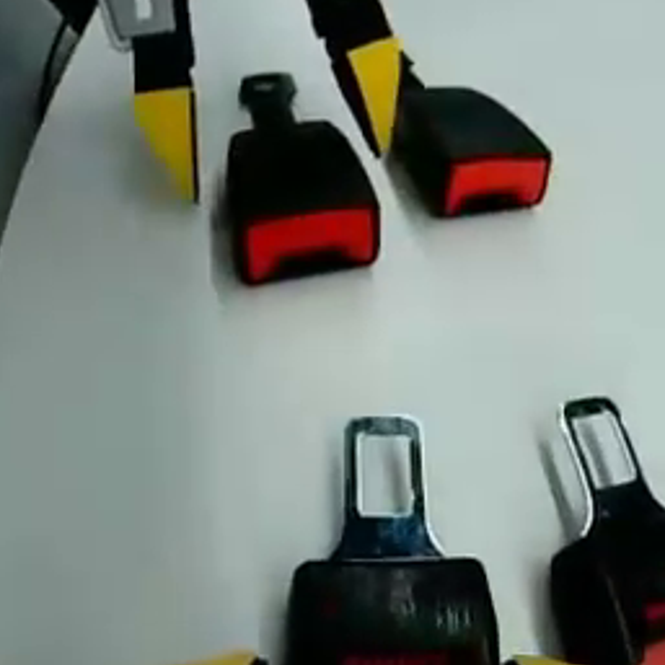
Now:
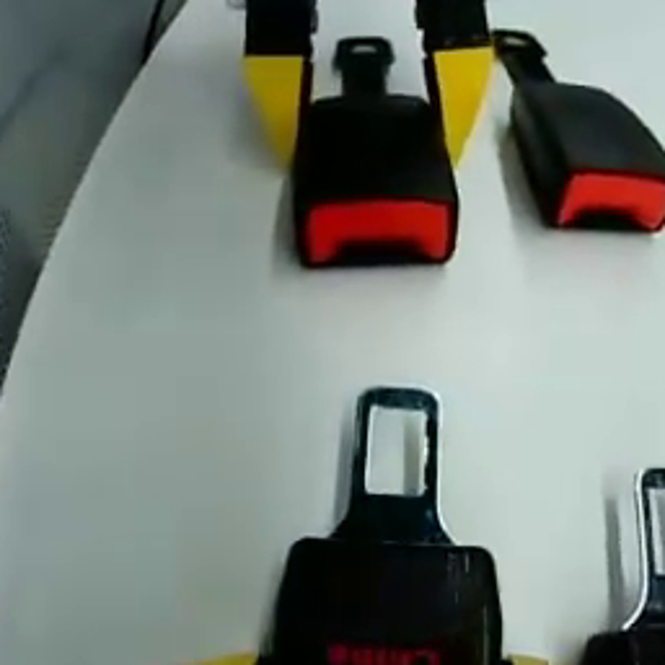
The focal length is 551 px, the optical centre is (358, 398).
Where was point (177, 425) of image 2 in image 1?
[138, 450]
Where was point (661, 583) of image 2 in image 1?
[602, 495]
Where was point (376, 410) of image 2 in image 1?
moved
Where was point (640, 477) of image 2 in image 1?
[562, 411]
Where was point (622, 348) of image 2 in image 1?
[526, 310]
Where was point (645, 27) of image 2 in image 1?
[504, 19]
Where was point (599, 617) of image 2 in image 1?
[555, 537]
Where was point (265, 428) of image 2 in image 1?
[220, 436]
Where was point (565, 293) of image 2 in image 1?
[466, 272]
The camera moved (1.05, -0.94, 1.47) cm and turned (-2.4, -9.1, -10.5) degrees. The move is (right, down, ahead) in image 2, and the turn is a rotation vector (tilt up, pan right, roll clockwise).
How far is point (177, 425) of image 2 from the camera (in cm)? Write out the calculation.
Same point in image 1: (138, 450)
Lens distortion: too large to triangulate
Estimated depth: about 16.0 cm
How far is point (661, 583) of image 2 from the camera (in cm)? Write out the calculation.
Same point in image 1: (602, 495)
Lens distortion: too large to triangulate
Estimated depth: about 12.7 cm
